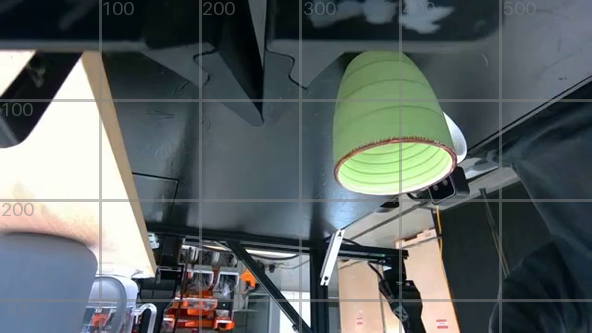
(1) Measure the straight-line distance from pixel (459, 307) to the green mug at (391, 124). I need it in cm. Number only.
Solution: 271.7
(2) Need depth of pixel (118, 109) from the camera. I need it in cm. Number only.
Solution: 34.4
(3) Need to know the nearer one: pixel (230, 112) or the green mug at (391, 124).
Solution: green mug at (391, 124)
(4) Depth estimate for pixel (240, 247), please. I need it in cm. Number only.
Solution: 78.5
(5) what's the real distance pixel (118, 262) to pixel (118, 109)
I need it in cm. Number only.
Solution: 17.8
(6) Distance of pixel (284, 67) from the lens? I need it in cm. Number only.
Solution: 6.4
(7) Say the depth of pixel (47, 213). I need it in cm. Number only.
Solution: 21.4
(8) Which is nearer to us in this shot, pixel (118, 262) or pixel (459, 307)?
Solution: pixel (118, 262)
